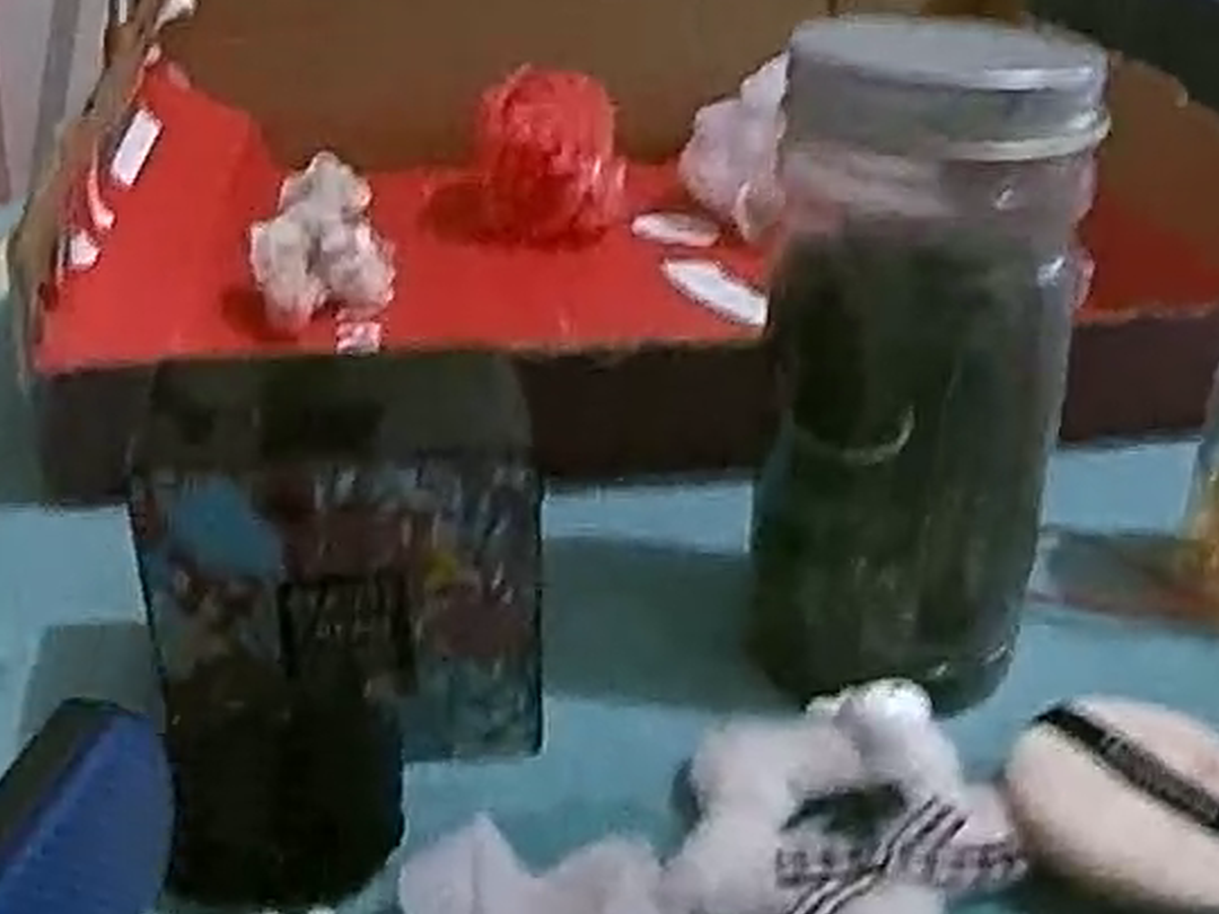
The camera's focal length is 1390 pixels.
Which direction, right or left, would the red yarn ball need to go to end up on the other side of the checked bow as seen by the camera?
right
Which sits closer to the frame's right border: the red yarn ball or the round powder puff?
the round powder puff
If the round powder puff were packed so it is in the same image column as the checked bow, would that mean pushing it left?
yes
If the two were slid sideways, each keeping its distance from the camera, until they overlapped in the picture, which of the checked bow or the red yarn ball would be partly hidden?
the red yarn ball
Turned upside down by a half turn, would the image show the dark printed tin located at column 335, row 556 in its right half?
yes
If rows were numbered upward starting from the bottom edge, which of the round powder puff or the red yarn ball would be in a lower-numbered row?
the round powder puff
